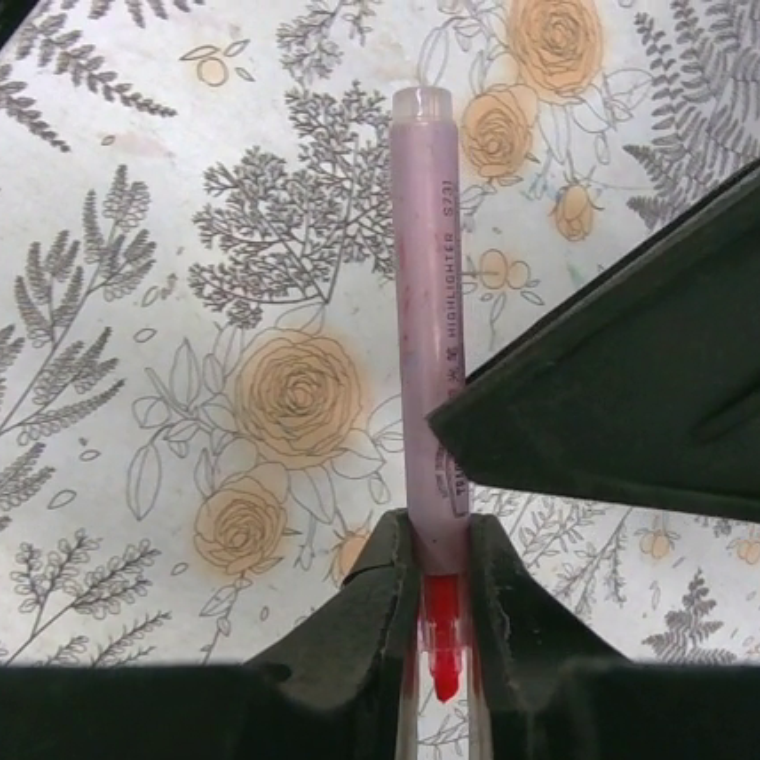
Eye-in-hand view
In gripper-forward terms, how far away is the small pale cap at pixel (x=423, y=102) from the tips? 38 mm from the fingertips.
